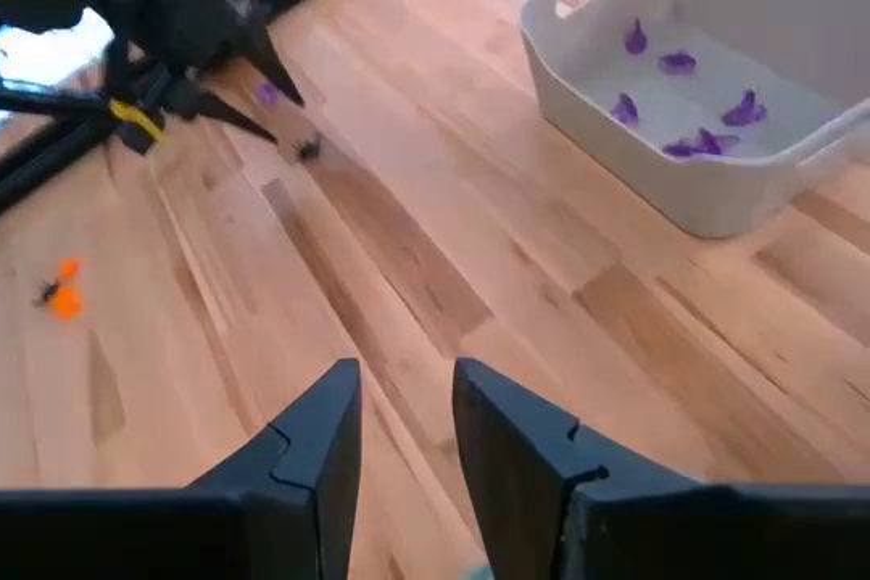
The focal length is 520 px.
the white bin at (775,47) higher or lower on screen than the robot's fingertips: higher
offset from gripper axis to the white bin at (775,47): 261 millimetres right, 86 millimetres up
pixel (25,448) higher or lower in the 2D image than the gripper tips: lower
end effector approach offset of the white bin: 282 millimetres
